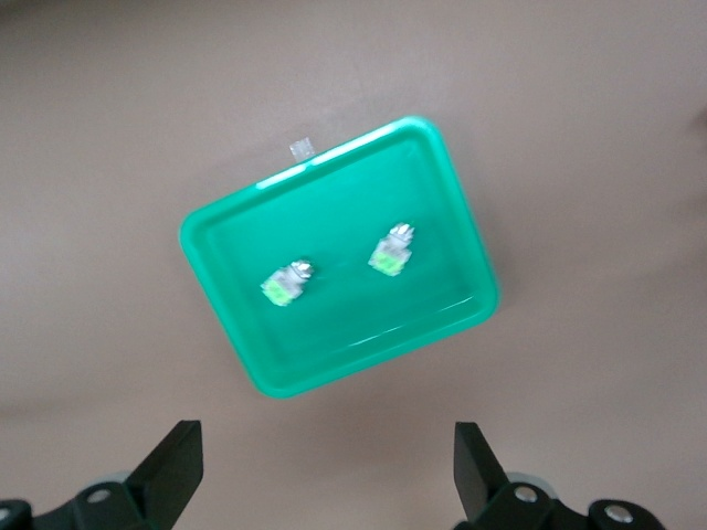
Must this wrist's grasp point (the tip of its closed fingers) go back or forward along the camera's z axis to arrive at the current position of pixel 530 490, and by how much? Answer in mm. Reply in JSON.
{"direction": "back", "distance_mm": 60}

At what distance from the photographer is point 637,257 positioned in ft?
1.773

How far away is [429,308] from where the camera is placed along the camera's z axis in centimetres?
55.9

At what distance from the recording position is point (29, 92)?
0.497 meters

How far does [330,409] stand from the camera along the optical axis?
593mm

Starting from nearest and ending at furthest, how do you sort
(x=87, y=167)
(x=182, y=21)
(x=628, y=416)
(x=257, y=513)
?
(x=182, y=21), (x=87, y=167), (x=628, y=416), (x=257, y=513)

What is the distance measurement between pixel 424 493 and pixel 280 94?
0.579 metres

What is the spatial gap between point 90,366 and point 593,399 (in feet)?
2.274

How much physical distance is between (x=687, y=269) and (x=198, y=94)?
0.645 meters

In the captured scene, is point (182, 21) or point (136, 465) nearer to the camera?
point (182, 21)

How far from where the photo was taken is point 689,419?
1.948 ft

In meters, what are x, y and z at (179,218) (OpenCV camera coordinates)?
(-0.221, -0.064, 0.531)

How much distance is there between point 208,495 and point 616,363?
610mm

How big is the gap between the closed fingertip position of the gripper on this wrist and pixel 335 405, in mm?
446

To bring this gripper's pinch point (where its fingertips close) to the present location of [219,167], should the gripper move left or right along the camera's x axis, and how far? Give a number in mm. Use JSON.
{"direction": "left", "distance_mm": 156}

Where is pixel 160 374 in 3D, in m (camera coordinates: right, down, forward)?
(-0.268, 0.144, 0.582)

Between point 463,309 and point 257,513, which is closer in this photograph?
point 463,309

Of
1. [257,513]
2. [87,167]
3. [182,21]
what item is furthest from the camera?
[257,513]

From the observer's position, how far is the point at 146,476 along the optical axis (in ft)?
0.375

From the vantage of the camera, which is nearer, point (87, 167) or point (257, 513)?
point (87, 167)

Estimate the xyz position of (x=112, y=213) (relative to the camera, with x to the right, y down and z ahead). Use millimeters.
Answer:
(-305, -70, 530)

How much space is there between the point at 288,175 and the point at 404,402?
340 mm

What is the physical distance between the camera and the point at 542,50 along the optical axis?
19.03 inches

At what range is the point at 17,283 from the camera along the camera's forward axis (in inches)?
21.73

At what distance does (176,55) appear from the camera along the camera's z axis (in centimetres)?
48.7

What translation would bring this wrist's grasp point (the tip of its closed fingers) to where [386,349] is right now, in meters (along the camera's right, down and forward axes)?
(0.047, 0.039, 0.382)

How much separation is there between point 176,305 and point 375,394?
0.291m
